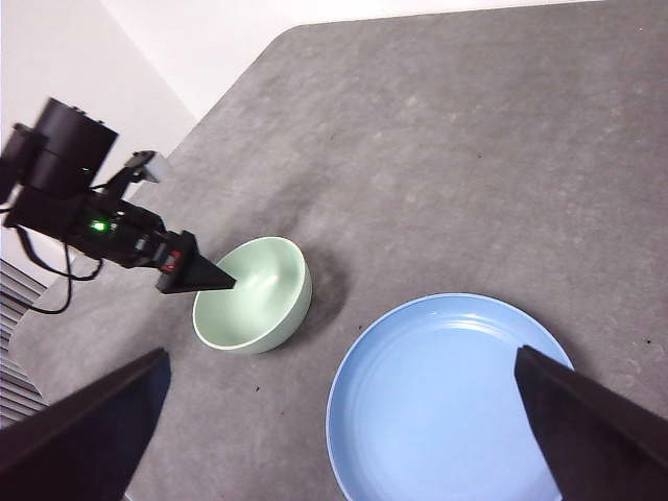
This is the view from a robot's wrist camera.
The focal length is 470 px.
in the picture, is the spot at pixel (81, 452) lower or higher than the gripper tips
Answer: Lower.
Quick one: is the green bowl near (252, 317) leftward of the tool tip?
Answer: Yes.
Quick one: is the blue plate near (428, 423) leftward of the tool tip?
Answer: No.
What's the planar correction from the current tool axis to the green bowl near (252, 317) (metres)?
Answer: 0.103m to the left and 0.194m down.
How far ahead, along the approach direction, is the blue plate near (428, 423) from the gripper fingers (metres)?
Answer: ~0.202m.
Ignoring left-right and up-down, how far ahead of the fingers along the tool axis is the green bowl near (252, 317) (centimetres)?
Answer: ~36.5cm.
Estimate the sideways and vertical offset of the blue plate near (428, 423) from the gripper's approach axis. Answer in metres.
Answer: 0.069m to the right and 0.199m down.
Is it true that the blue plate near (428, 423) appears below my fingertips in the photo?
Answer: Yes.
